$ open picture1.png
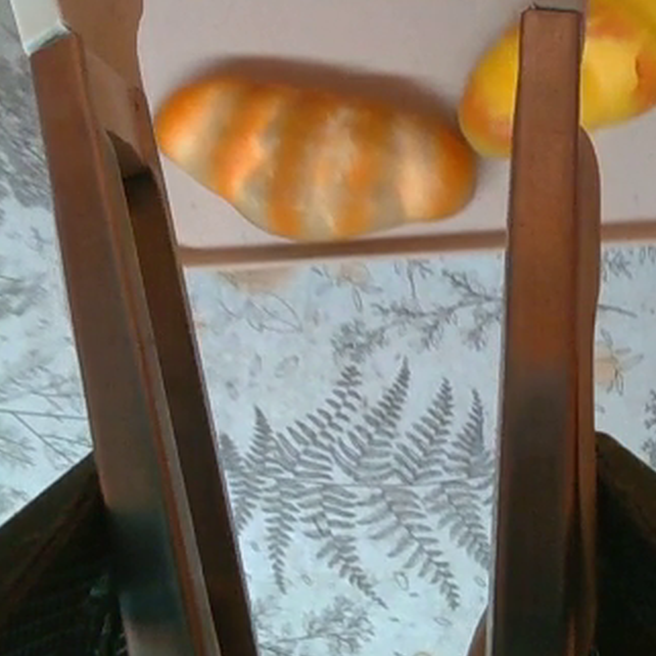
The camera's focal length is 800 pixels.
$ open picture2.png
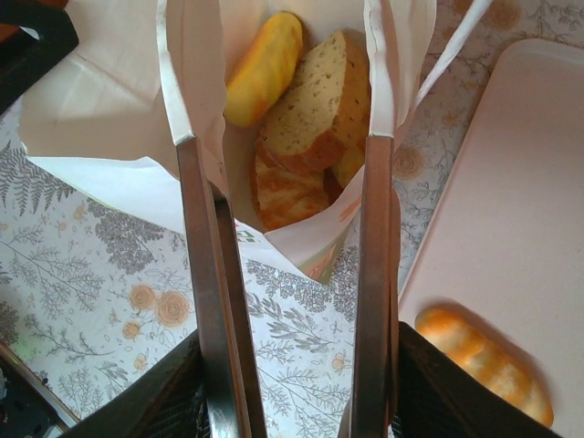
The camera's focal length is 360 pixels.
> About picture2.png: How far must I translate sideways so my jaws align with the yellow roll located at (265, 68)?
2.2 centimeters left
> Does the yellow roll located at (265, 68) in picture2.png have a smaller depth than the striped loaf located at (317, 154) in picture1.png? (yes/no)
yes
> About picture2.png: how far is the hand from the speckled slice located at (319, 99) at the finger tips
19.5 centimeters
